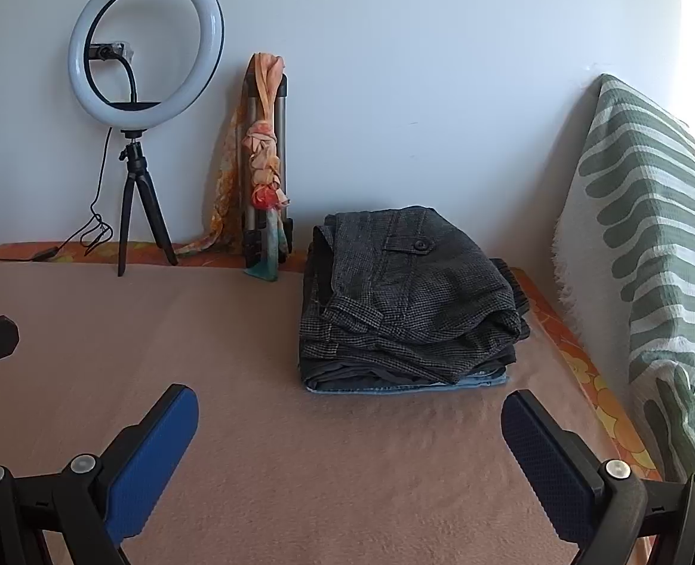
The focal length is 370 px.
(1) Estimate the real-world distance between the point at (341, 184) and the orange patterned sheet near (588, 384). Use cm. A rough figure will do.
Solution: Looks like 48 cm.
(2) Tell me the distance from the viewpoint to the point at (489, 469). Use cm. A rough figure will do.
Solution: Approximately 29 cm.
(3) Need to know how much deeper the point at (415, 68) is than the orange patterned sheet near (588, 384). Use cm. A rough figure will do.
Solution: 9 cm, approximately.
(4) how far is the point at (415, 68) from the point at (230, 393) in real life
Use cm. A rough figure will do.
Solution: approx 51 cm
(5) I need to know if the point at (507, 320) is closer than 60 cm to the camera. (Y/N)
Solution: Y.
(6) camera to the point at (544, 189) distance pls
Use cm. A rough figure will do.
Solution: About 59 cm from the camera.
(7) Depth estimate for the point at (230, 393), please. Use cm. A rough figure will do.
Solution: Close to 35 cm.
